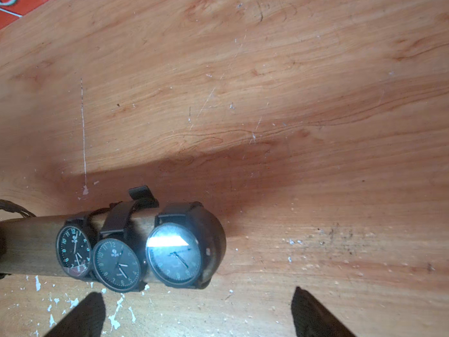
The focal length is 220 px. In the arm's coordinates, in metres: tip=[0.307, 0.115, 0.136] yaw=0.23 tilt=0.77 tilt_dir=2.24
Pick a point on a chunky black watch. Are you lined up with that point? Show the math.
Chunky black watch: pixel (76, 238)
Where the gripper would land if lowered straight down: (249, 265)
Offset right in the image ≈ -0.116 m
Offset up in the image ≈ 0.022 m
Image right, in the arm's axes = (cos(yaw), sin(yaw)) = (cos(0.23), sin(0.23)) = (0.974, 0.228)
Image up, in the arm's axes = (-sin(yaw), cos(yaw)) = (-0.228, 0.974)
Move = offset right × image right + offset up × image up = -0.116 × (0.974, 0.228) + 0.022 × (-0.228, 0.974) = (-0.118, -0.005) m
New position = tip + move = (0.307, 0.115) + (-0.118, -0.005) = (0.189, 0.110) m
Length of the move = √((-0.118)² + (-0.005)²) = 0.118 m
Lined up (within 0.02 m)? 0.118 ≥ 0.02, so no
